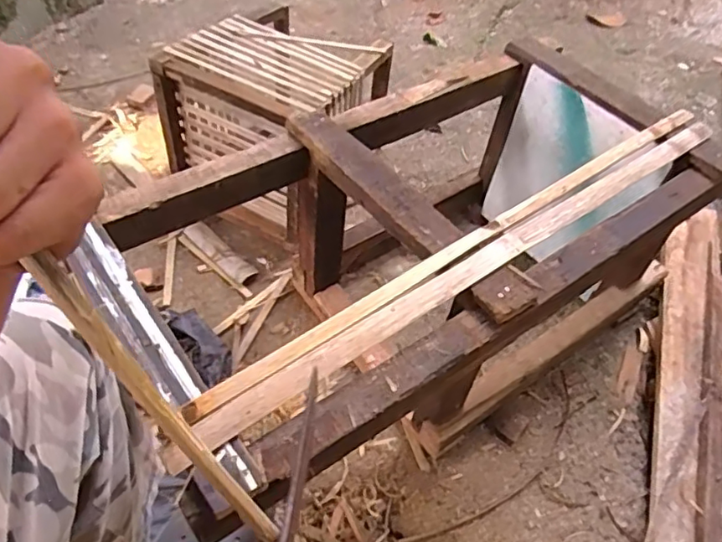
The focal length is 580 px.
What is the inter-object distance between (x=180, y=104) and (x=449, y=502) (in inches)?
33.13

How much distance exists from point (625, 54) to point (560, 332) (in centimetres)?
120.5

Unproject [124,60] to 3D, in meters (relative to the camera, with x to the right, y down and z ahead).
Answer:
(-0.634, -0.562, 1.556)

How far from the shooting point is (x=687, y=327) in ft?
3.324

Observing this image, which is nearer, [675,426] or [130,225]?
[130,225]

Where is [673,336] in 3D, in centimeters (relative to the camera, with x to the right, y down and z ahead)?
(53.9, 11.3, 100.8)

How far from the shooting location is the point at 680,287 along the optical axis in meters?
1.063

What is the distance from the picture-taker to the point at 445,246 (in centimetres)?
67.3

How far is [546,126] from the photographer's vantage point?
1018 millimetres

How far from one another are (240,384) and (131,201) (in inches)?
12.40

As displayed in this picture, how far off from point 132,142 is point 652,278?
1.145 metres

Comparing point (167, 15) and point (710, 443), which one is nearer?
point (710, 443)

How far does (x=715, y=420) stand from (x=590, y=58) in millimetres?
1212

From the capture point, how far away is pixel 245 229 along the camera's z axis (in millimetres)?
1158

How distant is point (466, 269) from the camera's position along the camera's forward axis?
645 mm

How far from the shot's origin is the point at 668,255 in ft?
3.633

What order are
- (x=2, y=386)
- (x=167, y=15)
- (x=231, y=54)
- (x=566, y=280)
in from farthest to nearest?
(x=167, y=15)
(x=231, y=54)
(x=566, y=280)
(x=2, y=386)

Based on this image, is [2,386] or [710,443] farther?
[710,443]

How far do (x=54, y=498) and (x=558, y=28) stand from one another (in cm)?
188.8

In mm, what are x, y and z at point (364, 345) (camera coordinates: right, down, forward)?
(4, 74, 572)

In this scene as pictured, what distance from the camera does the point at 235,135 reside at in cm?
114.0

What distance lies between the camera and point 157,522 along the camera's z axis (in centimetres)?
77.3

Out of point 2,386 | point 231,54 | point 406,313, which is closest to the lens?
point 2,386
